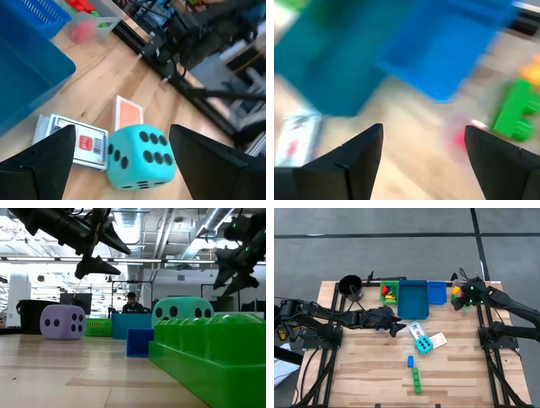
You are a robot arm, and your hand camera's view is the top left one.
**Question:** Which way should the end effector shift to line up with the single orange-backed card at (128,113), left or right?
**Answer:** Right.

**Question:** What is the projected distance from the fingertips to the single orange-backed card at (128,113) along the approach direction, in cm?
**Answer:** 23.5 centimeters.

